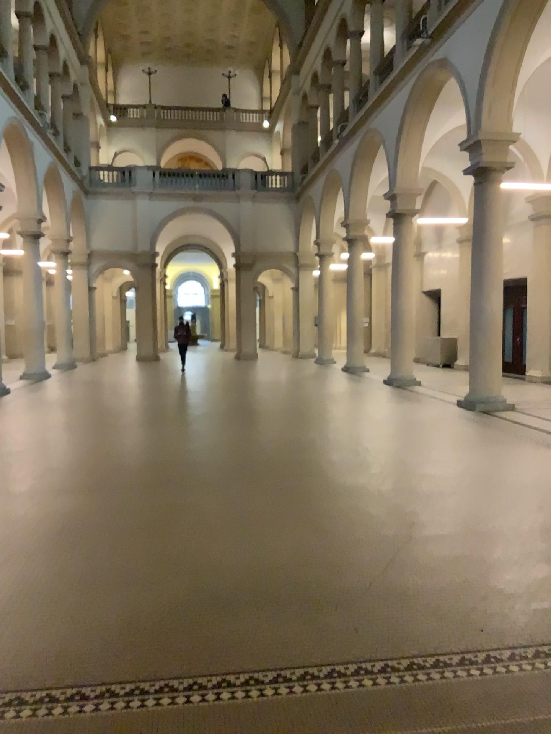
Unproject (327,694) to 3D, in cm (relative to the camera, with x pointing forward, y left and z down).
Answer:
(256, -22, 139)

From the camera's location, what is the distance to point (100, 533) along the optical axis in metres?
4.40

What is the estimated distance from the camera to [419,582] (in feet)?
11.9

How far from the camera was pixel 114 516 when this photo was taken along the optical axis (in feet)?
15.6

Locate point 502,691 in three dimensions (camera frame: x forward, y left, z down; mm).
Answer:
(2570, -953, 1390)

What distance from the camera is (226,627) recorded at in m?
3.10

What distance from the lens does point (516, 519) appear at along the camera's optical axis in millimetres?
4625

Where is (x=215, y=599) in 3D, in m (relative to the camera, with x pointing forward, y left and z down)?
(3.41, 0.33, 1.33)

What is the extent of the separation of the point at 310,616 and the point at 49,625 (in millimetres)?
1337

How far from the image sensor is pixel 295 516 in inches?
187

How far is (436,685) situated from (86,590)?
198 cm

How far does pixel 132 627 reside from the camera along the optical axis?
3.10 m

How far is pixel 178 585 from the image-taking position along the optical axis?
3.59 m

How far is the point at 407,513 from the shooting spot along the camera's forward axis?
15.7 ft

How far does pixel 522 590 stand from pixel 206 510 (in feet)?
7.85
